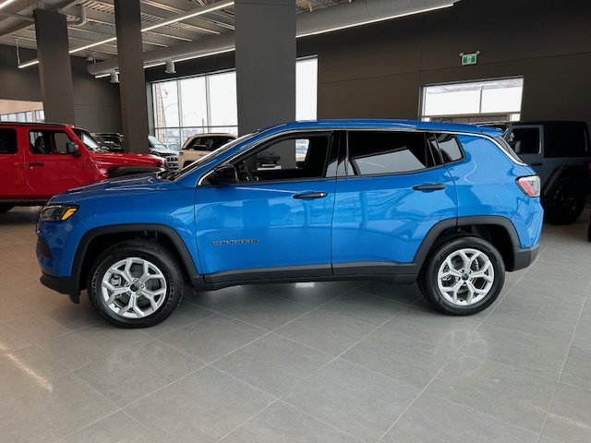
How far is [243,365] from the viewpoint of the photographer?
2.76 metres

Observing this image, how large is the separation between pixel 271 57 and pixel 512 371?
5.81m

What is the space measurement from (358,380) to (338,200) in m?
1.33

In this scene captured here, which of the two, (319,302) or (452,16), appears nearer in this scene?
(319,302)

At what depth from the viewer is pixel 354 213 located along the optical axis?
3.23 m

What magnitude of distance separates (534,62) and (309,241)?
399 inches

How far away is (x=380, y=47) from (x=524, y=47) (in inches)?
165

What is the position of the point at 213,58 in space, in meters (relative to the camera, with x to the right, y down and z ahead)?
(-3.77, -7.52, 18.83)

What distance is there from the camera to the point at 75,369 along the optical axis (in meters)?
2.71

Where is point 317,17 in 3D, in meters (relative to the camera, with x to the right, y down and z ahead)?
(0.64, -6.01, 12.00)

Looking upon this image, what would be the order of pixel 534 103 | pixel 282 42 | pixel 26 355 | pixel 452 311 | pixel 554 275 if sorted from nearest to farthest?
pixel 26 355, pixel 452 311, pixel 554 275, pixel 282 42, pixel 534 103

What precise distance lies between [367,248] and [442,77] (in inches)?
407

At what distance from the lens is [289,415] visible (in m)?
2.26

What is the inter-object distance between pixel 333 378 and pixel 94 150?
672 centimetres

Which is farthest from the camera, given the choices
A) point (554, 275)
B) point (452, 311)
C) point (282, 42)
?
point (282, 42)

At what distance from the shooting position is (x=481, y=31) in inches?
434

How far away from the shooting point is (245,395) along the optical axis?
2436mm

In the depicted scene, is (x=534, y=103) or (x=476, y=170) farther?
(x=534, y=103)

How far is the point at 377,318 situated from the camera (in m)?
3.49

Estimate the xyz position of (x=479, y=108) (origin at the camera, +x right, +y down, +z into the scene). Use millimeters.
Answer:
(5286, -3246, 11711)

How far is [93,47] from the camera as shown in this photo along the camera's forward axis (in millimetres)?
19734

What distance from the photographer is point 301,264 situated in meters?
3.30
